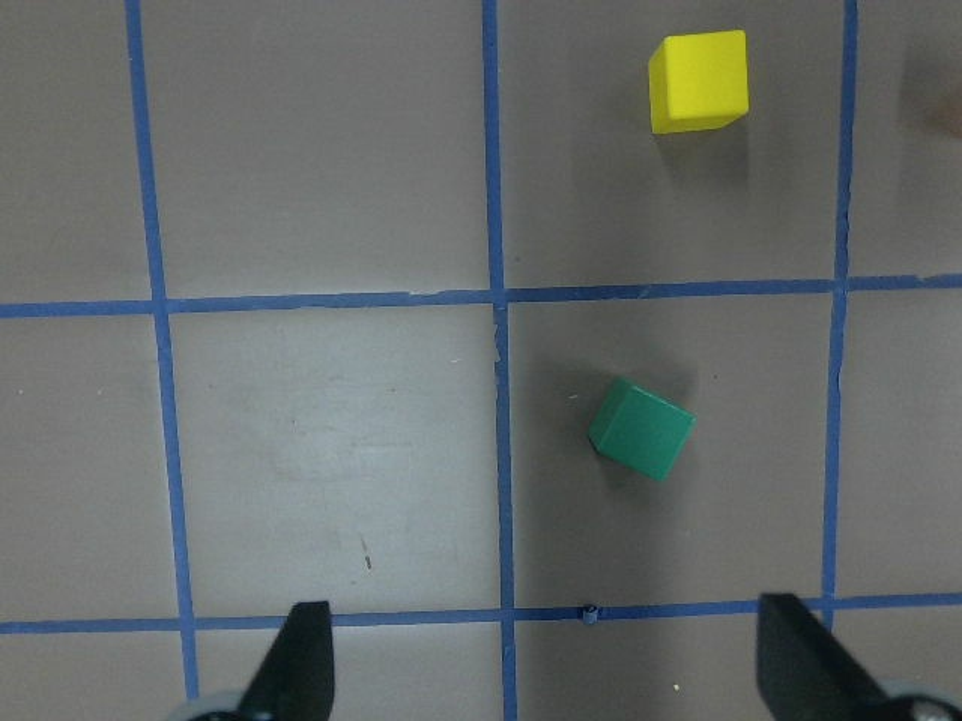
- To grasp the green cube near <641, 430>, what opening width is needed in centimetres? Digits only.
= 6.1
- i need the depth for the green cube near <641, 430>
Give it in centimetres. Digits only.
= 45.2
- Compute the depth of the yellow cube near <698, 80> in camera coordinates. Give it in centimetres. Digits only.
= 42.6
